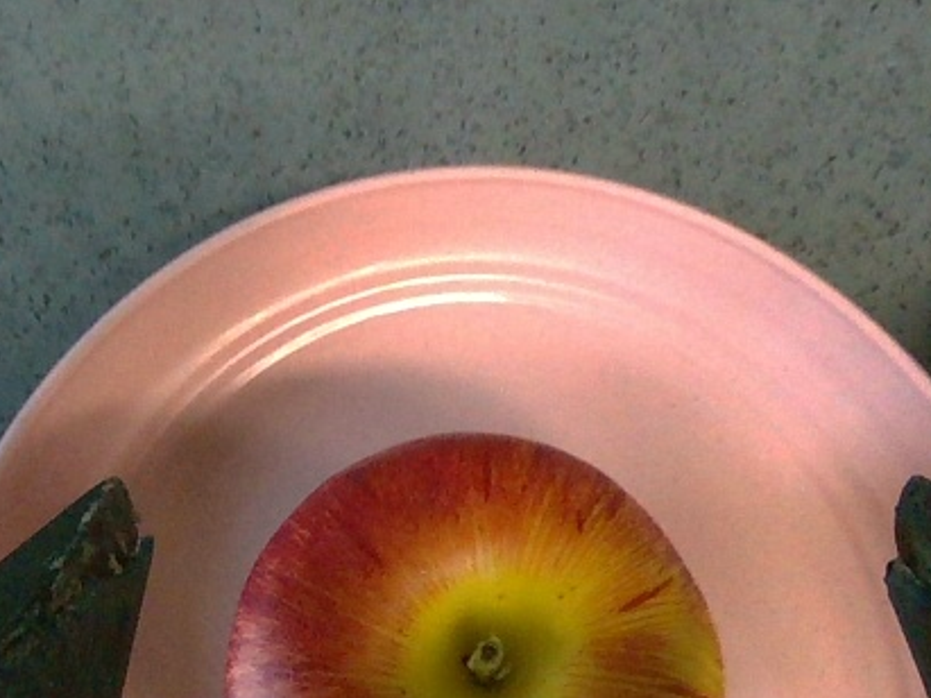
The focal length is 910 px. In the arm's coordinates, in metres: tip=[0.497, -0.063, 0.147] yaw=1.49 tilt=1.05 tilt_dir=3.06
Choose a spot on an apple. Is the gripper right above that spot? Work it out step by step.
Apple: at (476, 649)
Spot straight below the gripper: (476, 550)
Error right in the picture ≈ 0.000 m
Error up in the picture ≈ -0.012 m
Picture right, in the arm's axes = (cos(yaw), sin(yaw)) = (cos(1.49), sin(1.49)) = (0.081, 0.997)
Picture up, in the arm's axes = (-sin(yaw), cos(yaw)) = (-0.997, 0.081)
Move = error right × picture right + error up × picture up = 0.000 × (0.081, 0.997) + (-0.012) × (-0.997, 0.081) = (0.012, -0.001) m
New position = tip + move = (0.497, -0.063) + (0.012, -0.001) = (0.509, -0.064) m
Distance to move = √(0.012² + (-0.001)²) = 0.012 m
Lined up (within 0.02 m)? 0.012 < 0.02, so yes
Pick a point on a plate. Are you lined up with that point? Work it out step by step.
Plate: at (467, 311)
Spot straight below the gripper: (476, 550)
Error right in the picture ≈ 0.004 m
Error up in the picture ≈ 0.070 m
Picture right, in the arm's axes = (cos(yaw), sin(yaw)) = (cos(1.49), sin(1.49)) = (0.081, 0.997)
Picture up, in the arm's axes = (-sin(yaw), cos(yaw)) = (-0.997, 0.081)
Move = error right × picture right + error up × picture up = 0.004 × (0.081, 0.997) + 0.070 × (-0.997, 0.081) = (-0.069, 0.010) m
New position = tip + move = (0.497, -0.063) + (-0.069, 0.010) = (0.428, -0.053) m
Distance to move = √((-0.069)² + 0.010²) = 0.070 m
Lined up (within 0.02 m)? 0.070 ≥ 0.02, so no
